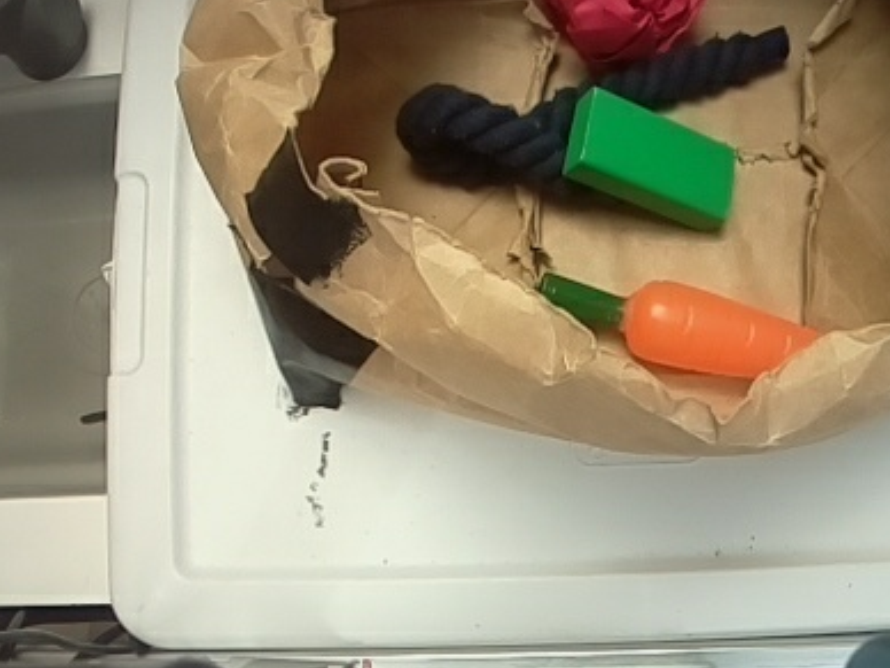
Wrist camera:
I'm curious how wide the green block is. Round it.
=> 3cm.
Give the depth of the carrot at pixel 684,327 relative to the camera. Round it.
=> 26cm.
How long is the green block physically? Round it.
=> 6cm.
